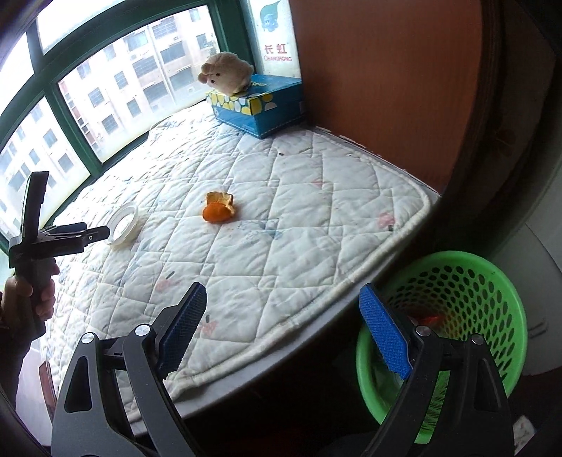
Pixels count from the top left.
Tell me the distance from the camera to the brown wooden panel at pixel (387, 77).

20.8 cm

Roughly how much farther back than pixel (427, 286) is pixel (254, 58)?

31.6 cm

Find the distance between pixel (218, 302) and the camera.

21.3 cm

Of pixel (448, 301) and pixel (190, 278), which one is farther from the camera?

Pixel (448, 301)

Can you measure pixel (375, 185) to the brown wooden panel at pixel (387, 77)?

15.2 cm

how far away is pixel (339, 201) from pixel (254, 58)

69.9 cm

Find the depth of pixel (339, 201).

26.7 cm

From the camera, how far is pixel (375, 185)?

27.3 cm

